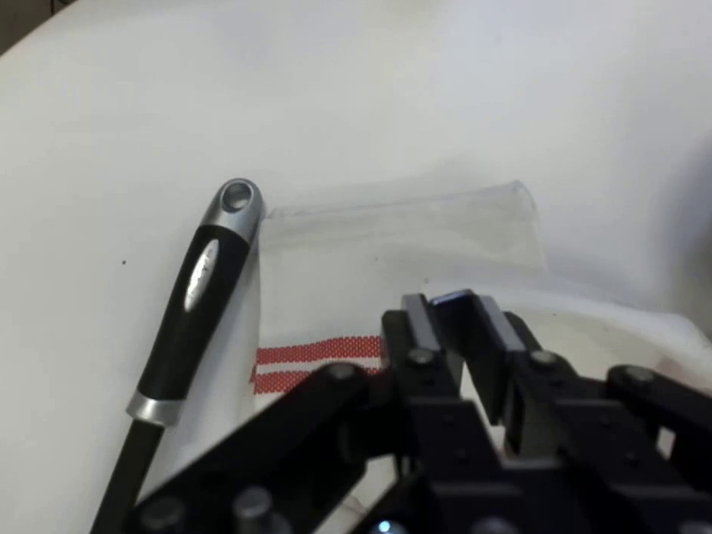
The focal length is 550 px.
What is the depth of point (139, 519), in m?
0.079
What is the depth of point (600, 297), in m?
0.246
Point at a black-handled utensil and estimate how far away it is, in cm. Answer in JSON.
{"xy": [225, 234], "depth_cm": 27.3}
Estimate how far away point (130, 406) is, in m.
0.252
